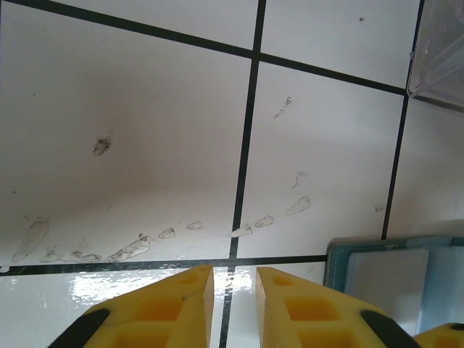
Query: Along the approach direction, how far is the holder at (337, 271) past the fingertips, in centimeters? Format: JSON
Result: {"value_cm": 5.3}
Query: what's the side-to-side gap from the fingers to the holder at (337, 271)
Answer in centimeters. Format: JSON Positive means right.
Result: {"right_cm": 5.9}
